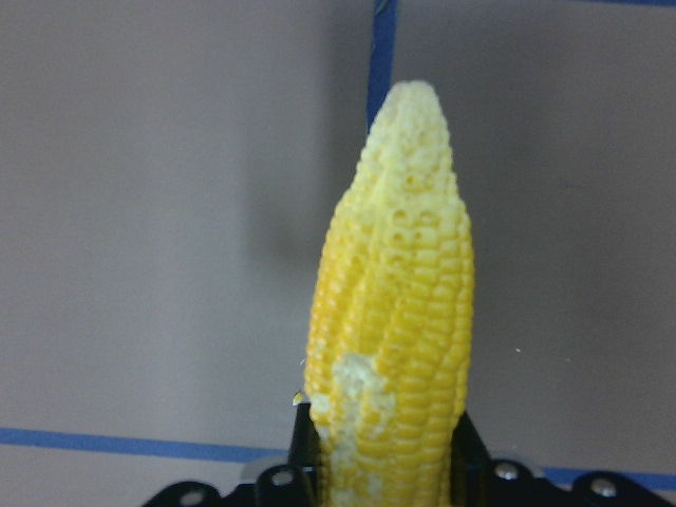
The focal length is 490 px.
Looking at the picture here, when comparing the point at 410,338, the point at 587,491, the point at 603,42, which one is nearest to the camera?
the point at 587,491

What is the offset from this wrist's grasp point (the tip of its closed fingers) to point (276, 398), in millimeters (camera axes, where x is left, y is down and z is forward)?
(47, 19, 103)

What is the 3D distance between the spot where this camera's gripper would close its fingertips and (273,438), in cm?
12.6

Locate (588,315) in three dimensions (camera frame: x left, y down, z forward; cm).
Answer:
(-12.7, 3.1, 25.0)

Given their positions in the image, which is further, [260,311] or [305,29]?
[260,311]

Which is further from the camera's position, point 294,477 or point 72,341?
point 72,341

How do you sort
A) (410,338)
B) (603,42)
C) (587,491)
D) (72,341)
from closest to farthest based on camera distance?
1. (587,491)
2. (410,338)
3. (603,42)
4. (72,341)

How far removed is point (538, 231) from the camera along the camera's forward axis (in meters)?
0.243

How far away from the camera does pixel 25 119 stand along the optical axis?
0.237 meters

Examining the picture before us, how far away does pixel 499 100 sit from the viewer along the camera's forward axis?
232mm

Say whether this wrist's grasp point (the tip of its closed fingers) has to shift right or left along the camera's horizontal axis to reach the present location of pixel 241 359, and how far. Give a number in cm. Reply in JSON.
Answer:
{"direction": "left", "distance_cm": 6.5}

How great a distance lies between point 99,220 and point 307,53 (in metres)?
0.131

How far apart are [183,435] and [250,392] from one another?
1.80 inches

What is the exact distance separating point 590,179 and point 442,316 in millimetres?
156

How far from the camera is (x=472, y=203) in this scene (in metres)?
0.241

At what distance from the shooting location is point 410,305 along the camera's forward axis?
126 mm

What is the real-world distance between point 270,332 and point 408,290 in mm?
144

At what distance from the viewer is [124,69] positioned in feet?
0.758

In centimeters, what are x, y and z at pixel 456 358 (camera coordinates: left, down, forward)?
(-3.1, 2.7, 12.9)

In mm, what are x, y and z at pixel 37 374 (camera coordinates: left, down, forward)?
(163, 64, 262)

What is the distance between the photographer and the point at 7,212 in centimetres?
24.6

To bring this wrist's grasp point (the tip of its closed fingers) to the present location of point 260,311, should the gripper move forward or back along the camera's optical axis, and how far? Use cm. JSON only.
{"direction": "forward", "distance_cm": 9.3}

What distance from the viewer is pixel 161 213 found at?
244mm

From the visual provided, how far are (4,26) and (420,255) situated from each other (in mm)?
233

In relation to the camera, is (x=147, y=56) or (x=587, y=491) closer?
(x=587, y=491)

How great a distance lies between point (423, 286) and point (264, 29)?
162mm

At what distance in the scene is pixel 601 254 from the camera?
24.4cm
